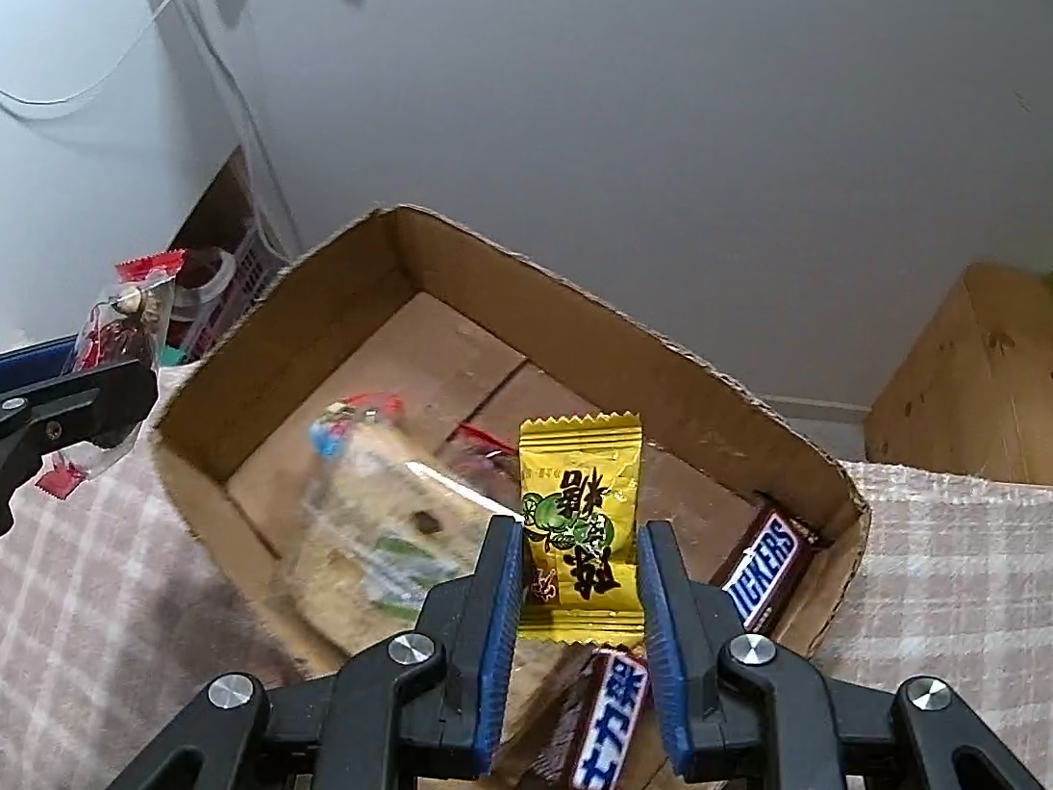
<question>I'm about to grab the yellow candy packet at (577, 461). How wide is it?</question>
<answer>Around 22mm</answer>
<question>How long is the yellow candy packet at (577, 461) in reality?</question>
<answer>Around 47mm</answer>
